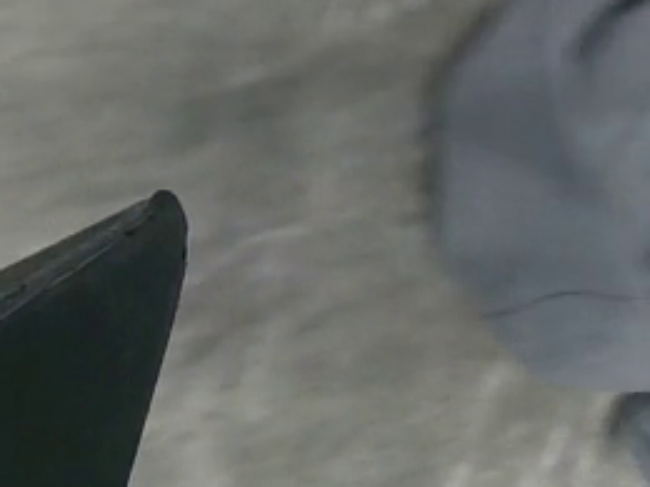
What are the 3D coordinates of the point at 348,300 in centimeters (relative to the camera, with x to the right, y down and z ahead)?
(0.7, 1.5, 26.3)

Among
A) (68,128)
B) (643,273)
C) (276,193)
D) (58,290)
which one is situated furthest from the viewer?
(643,273)

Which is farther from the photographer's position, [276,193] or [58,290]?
[276,193]

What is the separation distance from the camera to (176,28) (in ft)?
0.739

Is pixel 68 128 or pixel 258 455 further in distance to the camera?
pixel 258 455

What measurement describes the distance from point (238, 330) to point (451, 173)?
6.7 cm

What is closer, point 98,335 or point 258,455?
point 98,335

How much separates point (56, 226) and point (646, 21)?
15.3cm

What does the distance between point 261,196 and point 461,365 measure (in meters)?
0.080

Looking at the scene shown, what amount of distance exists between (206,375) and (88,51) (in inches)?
3.38

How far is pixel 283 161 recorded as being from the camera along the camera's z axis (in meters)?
0.244

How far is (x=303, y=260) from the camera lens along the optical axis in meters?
0.255

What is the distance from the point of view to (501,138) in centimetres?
25.5

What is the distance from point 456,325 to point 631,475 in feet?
0.304

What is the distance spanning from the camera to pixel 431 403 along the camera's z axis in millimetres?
283

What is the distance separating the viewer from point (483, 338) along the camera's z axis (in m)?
0.282

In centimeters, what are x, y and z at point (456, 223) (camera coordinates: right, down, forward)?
(3.5, -0.5, 26.4)

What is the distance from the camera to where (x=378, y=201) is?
25.6 centimetres

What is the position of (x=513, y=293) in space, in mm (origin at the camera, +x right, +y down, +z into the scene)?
(53, 14, 272)

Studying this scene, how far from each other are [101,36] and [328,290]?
86 millimetres

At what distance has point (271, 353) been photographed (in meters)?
0.261

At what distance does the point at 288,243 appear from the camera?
0.828 ft

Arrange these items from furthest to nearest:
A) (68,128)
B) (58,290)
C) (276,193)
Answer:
(276,193) > (68,128) > (58,290)
